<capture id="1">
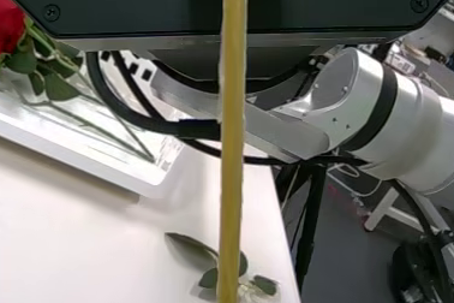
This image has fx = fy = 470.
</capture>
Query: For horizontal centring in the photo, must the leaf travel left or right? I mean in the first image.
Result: right
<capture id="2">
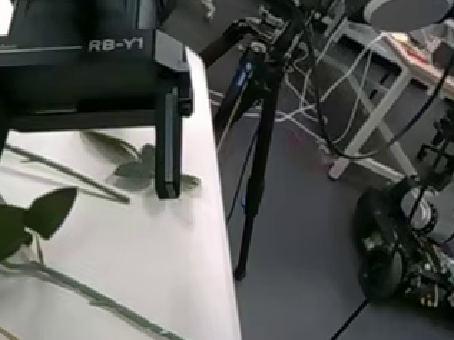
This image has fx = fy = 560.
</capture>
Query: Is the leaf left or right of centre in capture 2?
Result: left
